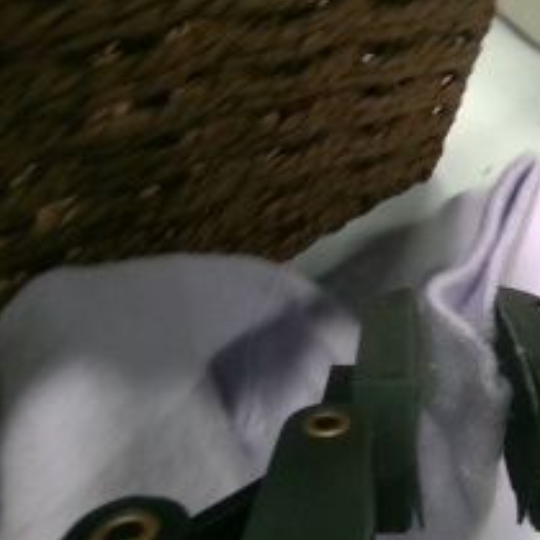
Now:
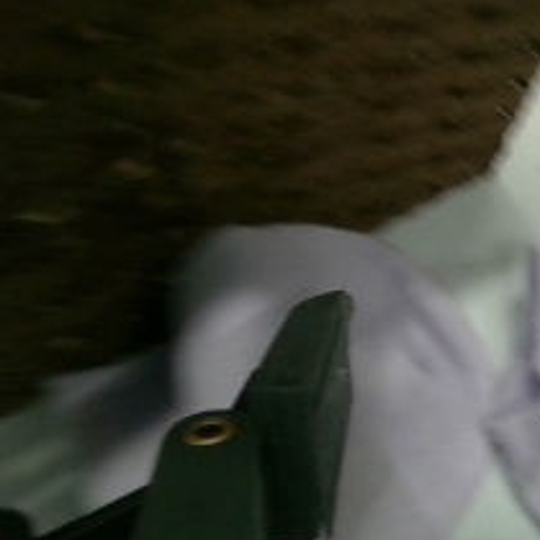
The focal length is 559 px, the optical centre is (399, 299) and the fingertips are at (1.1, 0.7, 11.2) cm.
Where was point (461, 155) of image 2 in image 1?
[388, 160]
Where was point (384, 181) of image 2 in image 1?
[299, 197]
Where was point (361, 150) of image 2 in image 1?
[265, 164]
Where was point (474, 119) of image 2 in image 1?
[397, 120]
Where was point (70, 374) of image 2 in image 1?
out of view
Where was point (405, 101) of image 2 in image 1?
[312, 106]
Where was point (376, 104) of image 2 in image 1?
[277, 111]
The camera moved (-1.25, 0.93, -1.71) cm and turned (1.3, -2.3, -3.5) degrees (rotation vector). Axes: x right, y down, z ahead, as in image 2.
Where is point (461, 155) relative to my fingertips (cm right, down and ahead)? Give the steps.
In image 1: (388, 160)
Lens distortion: small
With the camera's turn undone = (388, 160) rotated by (-1.3, 2.3, 3.5) degrees = (419, 174)
Shift in x = 419 - 461 = -42 px
Pixels from centre = 419 - 399 = 20 px
Depth = (focal length * move right - pixels from centre * move ahead) / shift = (559 * (-1.25) - 20 * (-1.71)) / (-42) = (-698.75 - (-34.2)) / (-42) = -664.55 / (-42) = 15.8 cm
Right of the camera = (x - centre x) * depth / focal length = (461 - 399) * 15.8 / 559 = 1.8 cm
Down from the camera = (y - centre y) * depth / focal length = (155 - 299) * 15.8 / 559 = -4.1 cm
Offset = (right, down, depth) - fingertips = (1.8, -4.1, 15.8) - (1.1, 0.7, 11.2) = (0.7, -4.8, 4.6) cm
If I closed now, would that point be between the fingertips? no
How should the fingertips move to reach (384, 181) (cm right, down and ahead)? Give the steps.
In image 1: (299, 197)
Lens distortion: small
With the camera's turn undone = (299, 197) rotated by (-1.3, 2.3, 3.5) degrees = (328, 205)
Shift in x = 328 - 384 = -56 px
Pixels from centre = 328 - 399 = -71 px
Depth = (focal length * move right - pixels from centre * move ahead) / shift = (559 * (-1.25) - (-71) * (-1.71)) / (-56) = (-698.75 - 121.41) / (-56) = -820.16 / (-56) = 14.6 cm
Right of the camera = (x - centre x) * depth / focal length = (384 - 399) * 14.6 / 559 = -0.4 cm
Down from the camera = (y - centre y) * depth / focal length = (181 - 299) * 14.6 / 559 = -3.1 cm
Offset = (right, down, depth) - fingertips = (-0.4, -3.1, 14.6) - (1.1, 0.7, 11.2) = (-1.5, -3.8, 3.4) cm
If I closed now, would that point be between the fingertips? no
